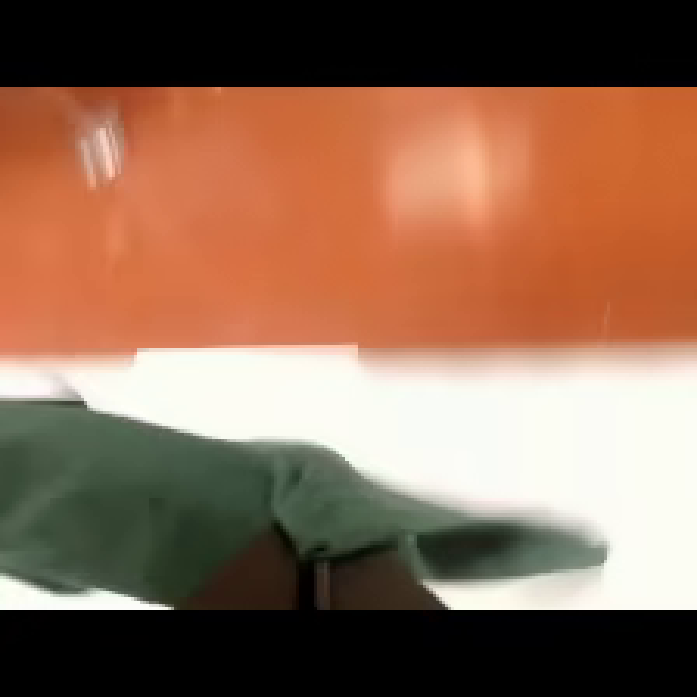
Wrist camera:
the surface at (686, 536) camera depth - 570 mm
